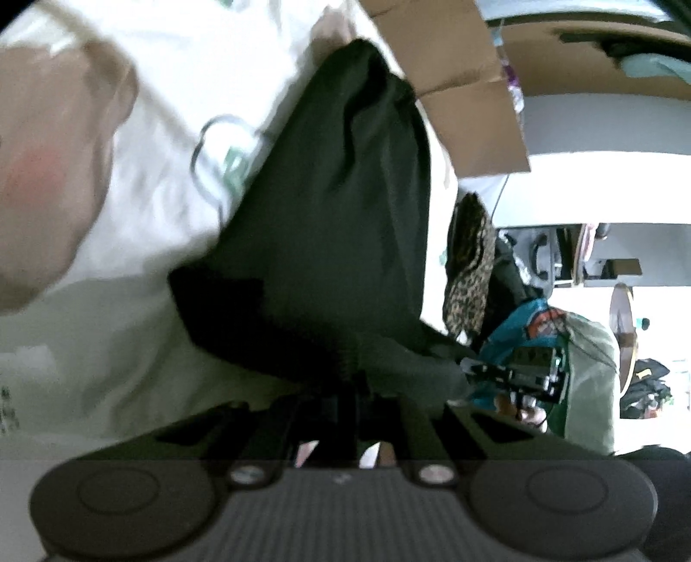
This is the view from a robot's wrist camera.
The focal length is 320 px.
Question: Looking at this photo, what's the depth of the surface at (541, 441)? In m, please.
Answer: 0.062 m

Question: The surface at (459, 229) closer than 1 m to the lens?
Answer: yes

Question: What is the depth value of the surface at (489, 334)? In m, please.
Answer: 0.669 m

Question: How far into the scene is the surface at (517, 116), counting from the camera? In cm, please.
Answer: 44.1 cm

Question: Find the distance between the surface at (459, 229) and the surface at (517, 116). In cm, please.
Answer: 24.5 cm

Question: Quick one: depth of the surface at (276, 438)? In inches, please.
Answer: 2.8 in

